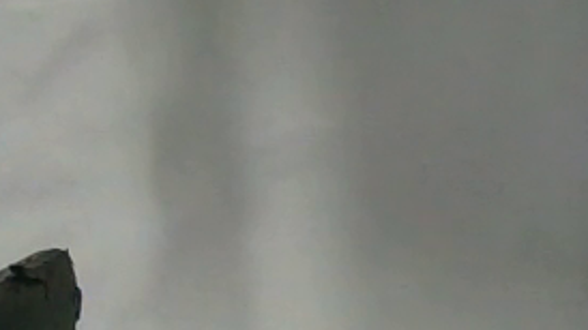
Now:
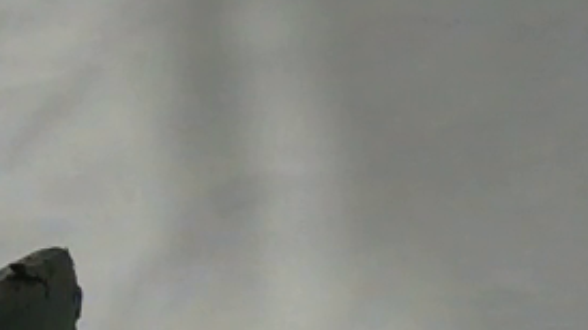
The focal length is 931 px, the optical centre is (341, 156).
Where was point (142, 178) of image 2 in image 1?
[182, 124]
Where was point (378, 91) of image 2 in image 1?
[473, 35]
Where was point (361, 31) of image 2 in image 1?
out of view
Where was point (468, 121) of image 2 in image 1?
[583, 78]
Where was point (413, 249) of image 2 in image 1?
[500, 228]
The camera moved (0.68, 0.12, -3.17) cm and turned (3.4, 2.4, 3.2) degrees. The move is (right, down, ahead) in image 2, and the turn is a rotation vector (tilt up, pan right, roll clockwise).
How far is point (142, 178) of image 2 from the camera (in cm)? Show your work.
Match in image 1: (182, 124)
Lens distortion: small
Without the rotation = (182, 124) rotated by (-3.4, -2.4, -3.2) degrees = (142, 189)
Disparity in y = 189 - 178 = 11 px
Pixels from centre = 189 - 156 = 33 px
Depth = (focal length × move down - pixels from centre × move ahead) / disparity = (931 × 0.12 - 33 × (-3.17)) / 11 = (111.72 - (-104.61)) / 11 = 216.33 / 11 = 19.7 cm
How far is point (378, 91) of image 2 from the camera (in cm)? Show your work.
Match in image 1: (473, 35)
Lens distortion: small
Without the rotation = (473, 35) rotated by (-3.4, -2.4, -3.2) degrees = (427, 85)
Disparity in x = 427 - 378 = 49 px
Pixels from centre = 427 - 341 = 86 px
Depth = (focal length × move right - pixels from centre × move ahead) / disparity = (931 × 0.68 - 86 × (-3.17)) / 49 = (633.08 - (-272.62)) / 49 = 905.7 / 49 = 18.5 cm
